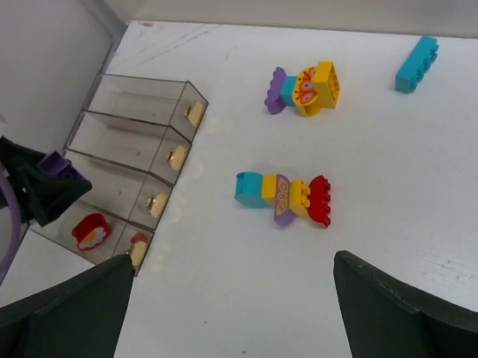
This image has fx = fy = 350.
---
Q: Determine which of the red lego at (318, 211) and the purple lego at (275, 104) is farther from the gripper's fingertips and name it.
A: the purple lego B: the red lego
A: A: the purple lego
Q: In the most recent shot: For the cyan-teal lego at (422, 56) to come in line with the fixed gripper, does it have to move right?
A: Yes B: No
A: B: No
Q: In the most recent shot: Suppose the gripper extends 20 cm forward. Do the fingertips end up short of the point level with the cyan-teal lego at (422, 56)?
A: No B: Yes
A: B: Yes
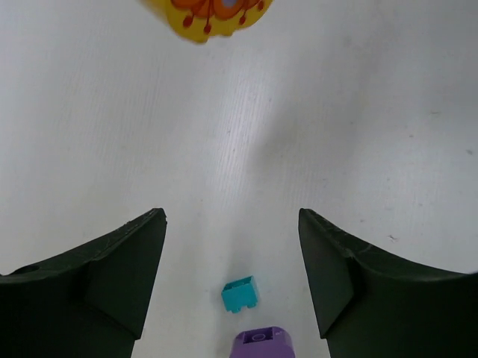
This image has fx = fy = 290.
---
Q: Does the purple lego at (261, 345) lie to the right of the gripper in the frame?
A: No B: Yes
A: B: Yes
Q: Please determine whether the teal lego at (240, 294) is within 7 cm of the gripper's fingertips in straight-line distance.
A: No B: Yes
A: A: No
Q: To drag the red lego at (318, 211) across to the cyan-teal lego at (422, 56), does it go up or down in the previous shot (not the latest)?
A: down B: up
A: B: up
